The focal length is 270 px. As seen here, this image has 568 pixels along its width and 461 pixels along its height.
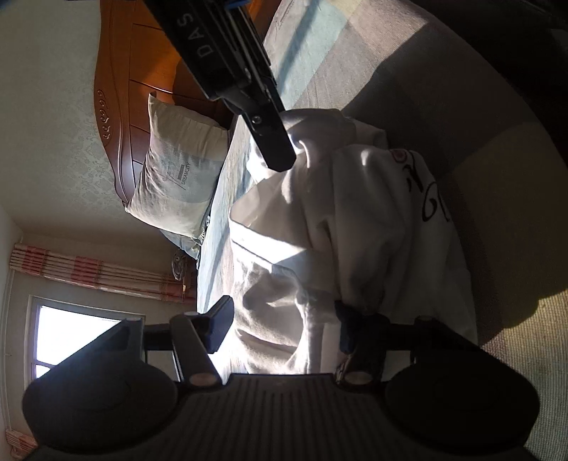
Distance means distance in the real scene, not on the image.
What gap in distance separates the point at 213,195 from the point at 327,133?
3.298ft

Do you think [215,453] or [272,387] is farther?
[272,387]

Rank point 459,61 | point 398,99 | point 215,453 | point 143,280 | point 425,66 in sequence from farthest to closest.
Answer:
1. point 143,280
2. point 398,99
3. point 425,66
4. point 459,61
5. point 215,453

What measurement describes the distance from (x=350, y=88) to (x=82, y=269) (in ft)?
8.985

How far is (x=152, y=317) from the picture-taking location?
229.0 centimetres

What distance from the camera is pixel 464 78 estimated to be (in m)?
0.100

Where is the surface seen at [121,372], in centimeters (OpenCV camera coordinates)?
(-4.3, 3.6, 5.5)

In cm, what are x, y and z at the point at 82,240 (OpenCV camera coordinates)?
(-205.6, 1.4, 216.6)

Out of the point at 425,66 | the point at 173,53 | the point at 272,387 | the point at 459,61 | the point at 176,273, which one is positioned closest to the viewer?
the point at 272,387

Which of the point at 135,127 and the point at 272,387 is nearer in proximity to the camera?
the point at 272,387

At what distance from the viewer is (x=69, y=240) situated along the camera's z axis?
209.6 cm

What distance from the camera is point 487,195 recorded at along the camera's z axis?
0.093 meters

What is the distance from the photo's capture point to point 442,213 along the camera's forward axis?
0.102m

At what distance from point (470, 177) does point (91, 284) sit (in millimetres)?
2728

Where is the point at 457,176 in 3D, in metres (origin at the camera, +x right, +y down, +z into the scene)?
(0.089, -0.032, 0.111)

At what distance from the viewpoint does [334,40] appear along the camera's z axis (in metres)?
0.241

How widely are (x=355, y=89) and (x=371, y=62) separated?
0.100 feet

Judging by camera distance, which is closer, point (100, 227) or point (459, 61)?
point (459, 61)

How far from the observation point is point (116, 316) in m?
2.186

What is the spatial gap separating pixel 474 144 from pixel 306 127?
0.302 feet

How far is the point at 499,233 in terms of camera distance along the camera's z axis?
3.42 inches

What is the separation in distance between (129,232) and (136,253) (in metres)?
0.287

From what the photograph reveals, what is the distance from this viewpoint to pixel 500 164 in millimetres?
87
